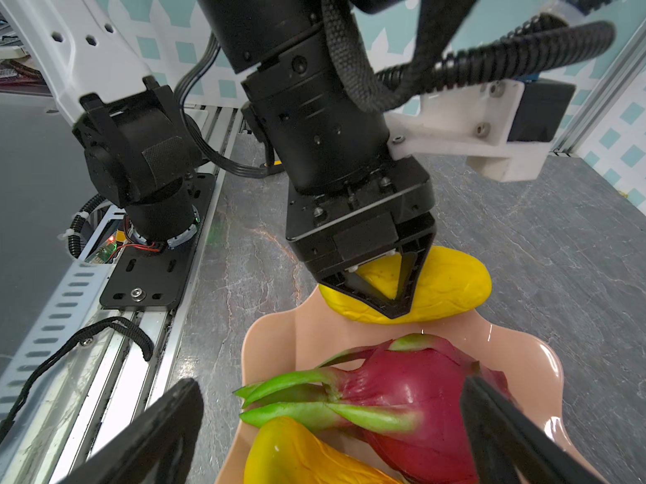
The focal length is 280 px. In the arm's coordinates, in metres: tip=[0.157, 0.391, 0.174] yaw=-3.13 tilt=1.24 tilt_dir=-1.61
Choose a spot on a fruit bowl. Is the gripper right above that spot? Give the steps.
Fruit bowl: at (294, 338)
Going straight down, the gripper lands at: (309, 445)
Error right in the image ≈ -0.012 m
Error up in the image ≈ 0.075 m
Image right, in the arm's axes = (cos(yaw), sin(yaw)) = (cos(-3.13), sin(-3.13)) = (-1.000, -0.012)
Image up, in the arm's axes = (-sin(yaw), cos(yaw)) = (0.012, -1.000)
Move = error right × image right + error up × image up = -0.012 × (-1.000, -0.012) + 0.075 × (0.012, -1.000) = (0.013, -0.075) m
Target = tip + move = (0.157, 0.391) + (0.013, -0.075) = (0.170, 0.316) m
Length of the move = √(0.013² + (-0.075)²) = 0.076 m
Lined up (within 0.02 m)? 0.076 ≥ 0.02, so no
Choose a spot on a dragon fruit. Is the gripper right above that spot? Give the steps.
Dragon fruit: at (397, 397)
Going straight down, the gripper lands at: (309, 445)
Error right in the image ≈ 0.053 m
Error up in the image ≈ 0.023 m
Image right, in the arm's axes = (cos(yaw), sin(yaw)) = (cos(-3.13), sin(-3.13)) = (-1.000, -0.012)
Image up, in the arm's axes = (-sin(yaw), cos(yaw)) = (0.012, -1.000)
Move = error right × image right + error up × image up = 0.053 × (-1.000, -0.012) + 0.023 × (0.012, -1.000) = (-0.053, -0.024) m
Target = tip + move = (0.157, 0.391) + (-0.053, -0.024) = (0.104, 0.367) m
Length of the move = √((-0.053)² + (-0.024)²) = 0.058 m
Lined up (within 0.02 m)? 0.058 ≥ 0.02, so no
